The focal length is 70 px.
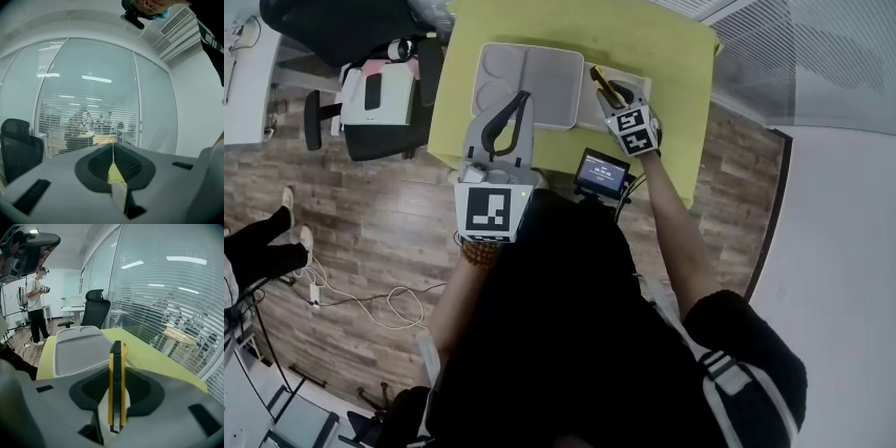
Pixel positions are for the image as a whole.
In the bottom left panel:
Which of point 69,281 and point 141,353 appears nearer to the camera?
point 141,353

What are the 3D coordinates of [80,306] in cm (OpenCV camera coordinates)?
(-74.2, -67.9, 139.3)

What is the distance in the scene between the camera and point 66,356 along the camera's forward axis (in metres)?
0.169

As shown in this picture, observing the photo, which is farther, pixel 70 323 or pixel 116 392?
pixel 70 323

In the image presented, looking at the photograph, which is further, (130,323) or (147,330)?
(130,323)

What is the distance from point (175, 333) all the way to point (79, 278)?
4114mm

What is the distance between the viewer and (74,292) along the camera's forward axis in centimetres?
277.1

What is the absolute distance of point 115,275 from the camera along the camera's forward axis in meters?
0.598

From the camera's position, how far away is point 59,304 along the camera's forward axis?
2661 mm

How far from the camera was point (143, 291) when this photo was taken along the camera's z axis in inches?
15.96

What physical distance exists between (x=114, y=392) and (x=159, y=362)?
0.316m

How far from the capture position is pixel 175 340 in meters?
0.292

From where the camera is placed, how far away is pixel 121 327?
27.12 inches

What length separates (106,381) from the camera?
93 millimetres

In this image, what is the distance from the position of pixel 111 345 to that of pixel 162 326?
356mm

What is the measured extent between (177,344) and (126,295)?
57.1cm

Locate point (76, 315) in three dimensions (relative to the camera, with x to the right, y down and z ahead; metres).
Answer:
(-0.717, -0.403, 1.220)
